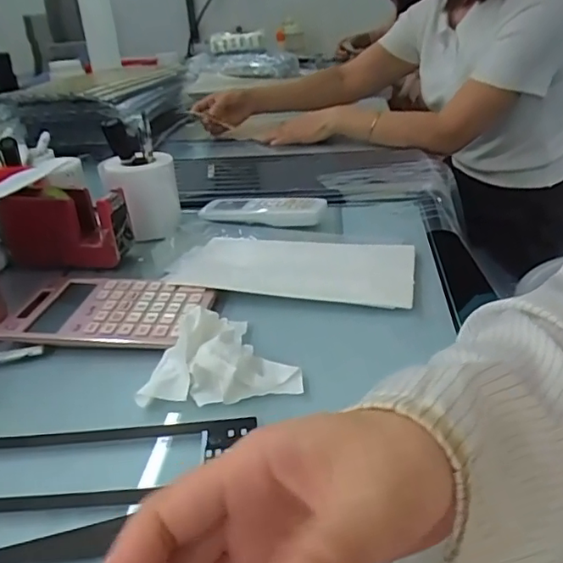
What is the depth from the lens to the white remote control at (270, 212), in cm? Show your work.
Edge pixels: (198, 212), (324, 212)
Actual size parallel to the image plane ≈ 16.1 cm
Size in the image = 324 − 198 = 126 px
Focal length ≈ 560 px
Depth = focal length × actual size ÷ size in the image = 560 × 16.1 ÷ 126 = 71.6 cm
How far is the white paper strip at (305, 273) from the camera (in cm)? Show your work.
Edge pixels: (170, 268), (414, 280)
Actual size parallel to the image plane ≈ 25.6 cm
Size in the image = √((414 − 170)² + (280 − 268)²) = 244 px
Depth = focal length × actual size ÷ size in the image = 560 × 25.6 ÷ 244 = 58.8 cm
